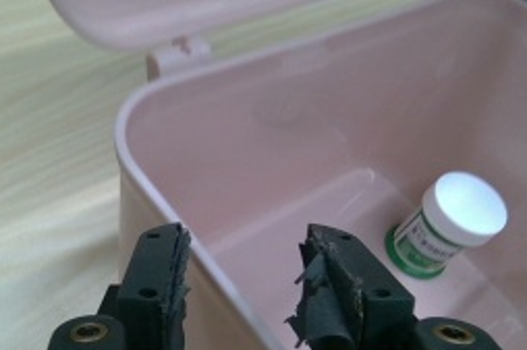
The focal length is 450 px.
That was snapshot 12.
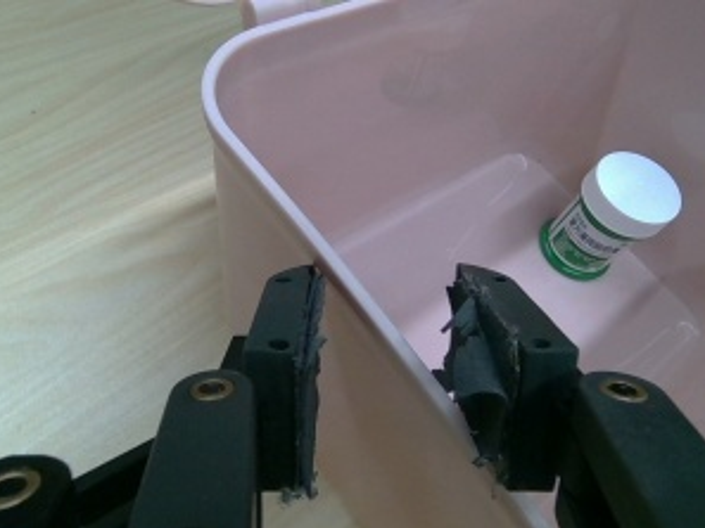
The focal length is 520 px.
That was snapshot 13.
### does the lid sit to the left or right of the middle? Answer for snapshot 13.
Right.

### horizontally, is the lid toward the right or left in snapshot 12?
Left.

